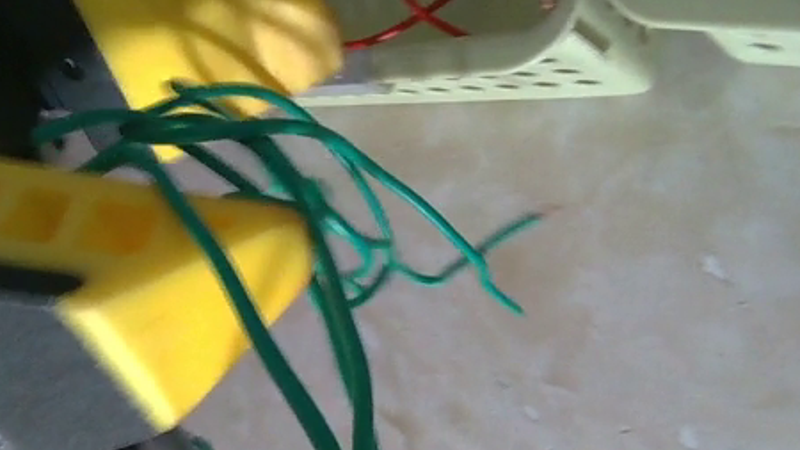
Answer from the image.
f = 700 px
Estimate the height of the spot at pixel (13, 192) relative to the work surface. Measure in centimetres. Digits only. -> 19.7
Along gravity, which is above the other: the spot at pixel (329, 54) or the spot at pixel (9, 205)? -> spot at pixel (9, 205)
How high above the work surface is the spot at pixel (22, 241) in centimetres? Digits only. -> 19.7
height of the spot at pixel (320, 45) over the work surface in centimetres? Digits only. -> 12.6
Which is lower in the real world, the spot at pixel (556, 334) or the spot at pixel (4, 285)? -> spot at pixel (556, 334)
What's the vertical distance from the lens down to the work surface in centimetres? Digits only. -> 24.0
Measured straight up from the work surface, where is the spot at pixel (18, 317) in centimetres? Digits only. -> 20.0
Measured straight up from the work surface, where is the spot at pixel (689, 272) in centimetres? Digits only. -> 0.0
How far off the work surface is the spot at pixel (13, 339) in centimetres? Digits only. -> 19.8
